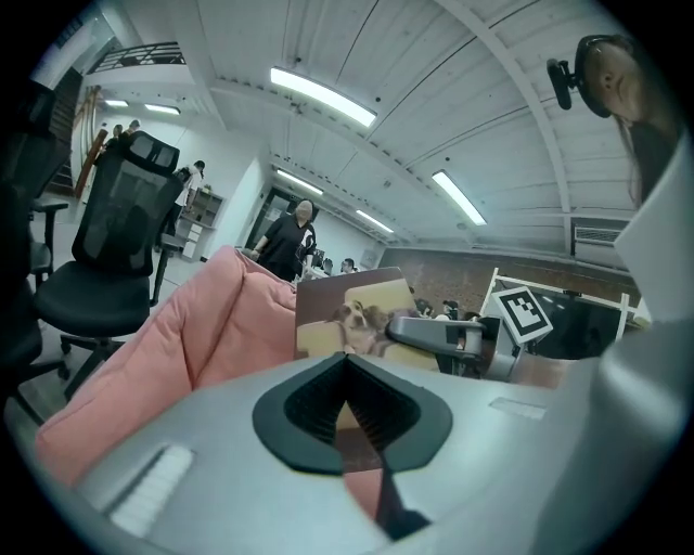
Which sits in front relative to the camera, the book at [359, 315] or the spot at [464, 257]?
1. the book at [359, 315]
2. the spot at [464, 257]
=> 1.
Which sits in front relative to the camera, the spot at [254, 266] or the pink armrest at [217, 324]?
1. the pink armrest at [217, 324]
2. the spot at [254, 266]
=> 1.
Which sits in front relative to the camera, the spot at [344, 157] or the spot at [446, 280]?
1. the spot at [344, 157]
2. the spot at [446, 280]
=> 1.
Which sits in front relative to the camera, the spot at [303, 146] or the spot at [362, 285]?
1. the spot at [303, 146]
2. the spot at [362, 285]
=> 2.
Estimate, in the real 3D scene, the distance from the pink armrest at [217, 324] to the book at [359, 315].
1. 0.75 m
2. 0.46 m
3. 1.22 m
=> 2.
